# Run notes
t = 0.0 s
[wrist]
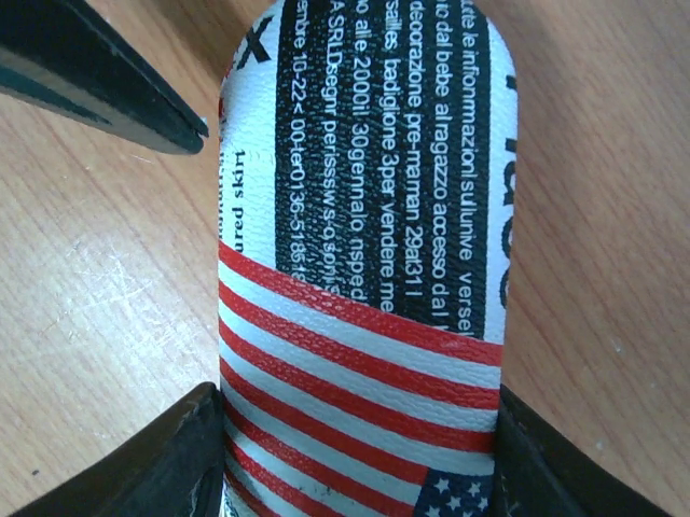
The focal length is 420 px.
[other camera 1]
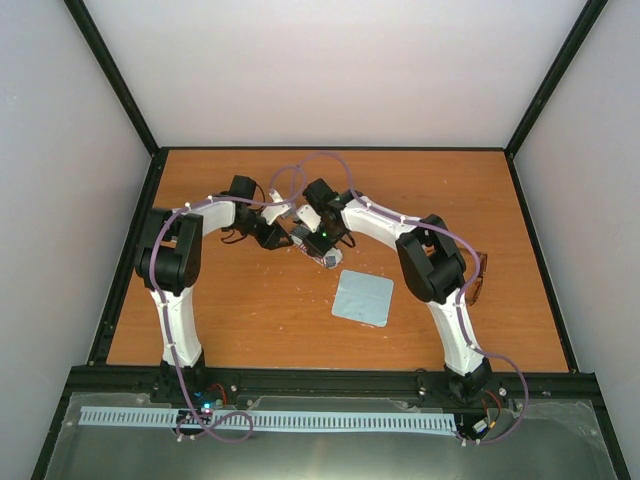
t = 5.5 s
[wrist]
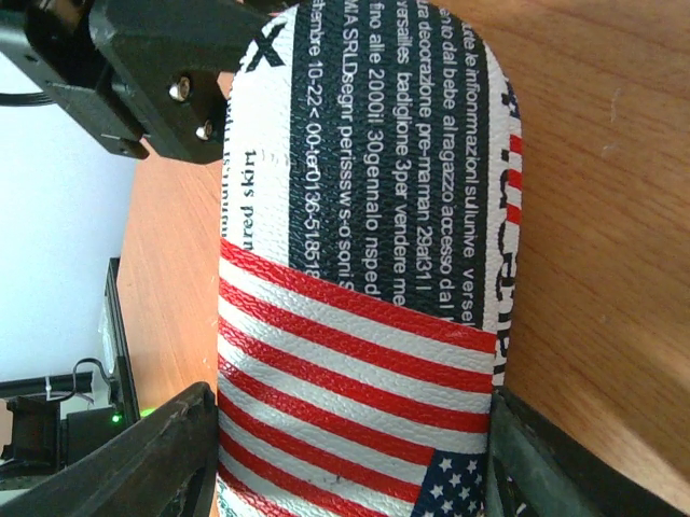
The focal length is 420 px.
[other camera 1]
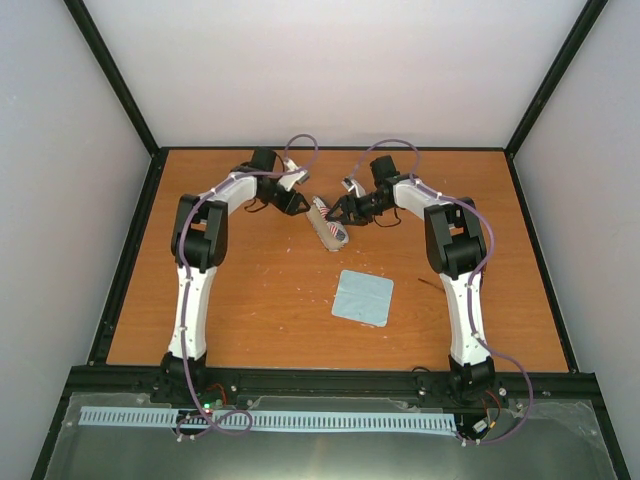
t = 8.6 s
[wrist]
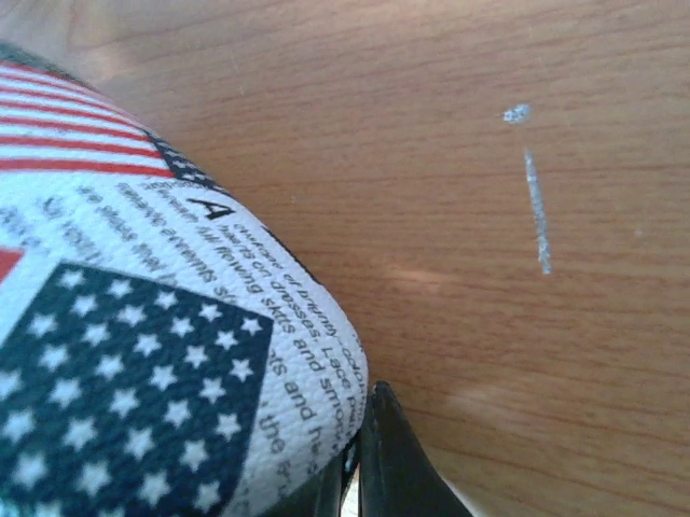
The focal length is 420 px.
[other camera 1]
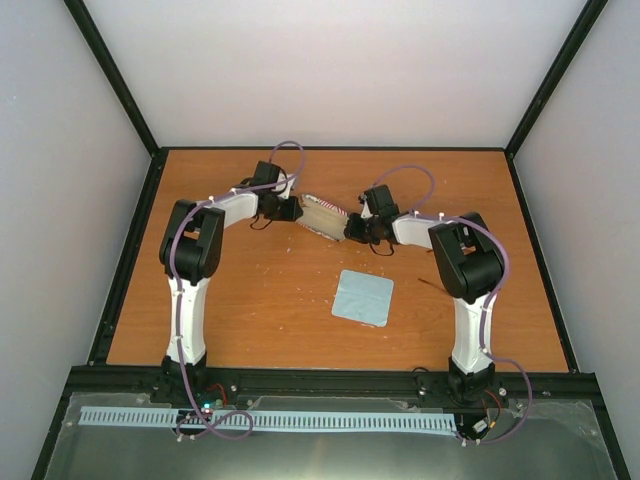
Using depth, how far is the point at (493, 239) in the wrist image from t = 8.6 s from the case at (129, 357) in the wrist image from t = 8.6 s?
It comes to 6.7 centimetres.
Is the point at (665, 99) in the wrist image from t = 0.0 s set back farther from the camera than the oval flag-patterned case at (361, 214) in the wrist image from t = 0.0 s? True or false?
true
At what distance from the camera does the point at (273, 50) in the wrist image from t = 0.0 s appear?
7.5 centimetres.
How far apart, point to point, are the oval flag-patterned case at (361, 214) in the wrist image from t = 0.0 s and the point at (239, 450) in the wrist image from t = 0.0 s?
5.3 centimetres or so.
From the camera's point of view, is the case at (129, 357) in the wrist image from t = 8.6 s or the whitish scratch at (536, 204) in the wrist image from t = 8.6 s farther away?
Probably the whitish scratch.
